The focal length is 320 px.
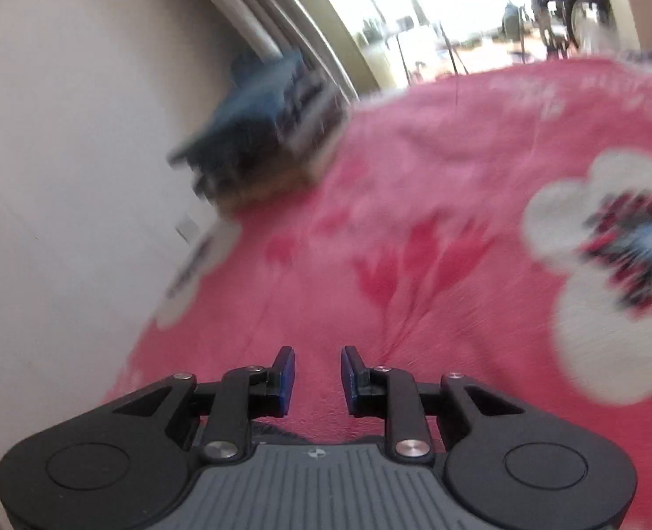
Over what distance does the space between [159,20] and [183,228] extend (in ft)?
3.355

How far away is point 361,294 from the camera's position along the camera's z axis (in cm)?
29.3

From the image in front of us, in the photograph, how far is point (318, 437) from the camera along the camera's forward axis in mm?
201

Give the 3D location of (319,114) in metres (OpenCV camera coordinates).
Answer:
(-0.009, -0.233, 0.462)

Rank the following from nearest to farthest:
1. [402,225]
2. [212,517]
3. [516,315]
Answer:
[212,517] < [516,315] < [402,225]

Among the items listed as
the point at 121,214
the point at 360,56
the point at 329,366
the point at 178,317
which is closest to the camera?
the point at 329,366

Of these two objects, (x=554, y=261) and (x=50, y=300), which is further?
(x=50, y=300)

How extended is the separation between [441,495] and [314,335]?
0.246 m

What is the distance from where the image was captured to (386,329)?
9.85 inches

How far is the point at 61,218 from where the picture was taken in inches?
33.10

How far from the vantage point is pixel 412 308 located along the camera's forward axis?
25.0cm

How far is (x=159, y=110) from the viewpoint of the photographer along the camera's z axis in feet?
3.644

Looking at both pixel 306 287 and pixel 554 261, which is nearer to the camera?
pixel 554 261

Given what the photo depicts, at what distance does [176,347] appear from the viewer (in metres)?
0.377

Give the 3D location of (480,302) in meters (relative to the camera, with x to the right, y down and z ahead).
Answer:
(0.112, 0.026, 0.214)

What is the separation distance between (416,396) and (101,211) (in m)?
1.249

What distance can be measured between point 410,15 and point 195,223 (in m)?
1.625

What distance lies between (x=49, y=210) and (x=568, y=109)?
137.7cm

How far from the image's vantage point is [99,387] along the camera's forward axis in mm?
923

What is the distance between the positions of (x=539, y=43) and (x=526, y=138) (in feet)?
5.923

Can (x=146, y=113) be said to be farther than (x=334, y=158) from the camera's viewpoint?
Yes

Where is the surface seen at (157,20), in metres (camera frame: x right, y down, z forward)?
(-0.753, -1.133, 1.009)

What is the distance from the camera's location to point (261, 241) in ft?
1.441
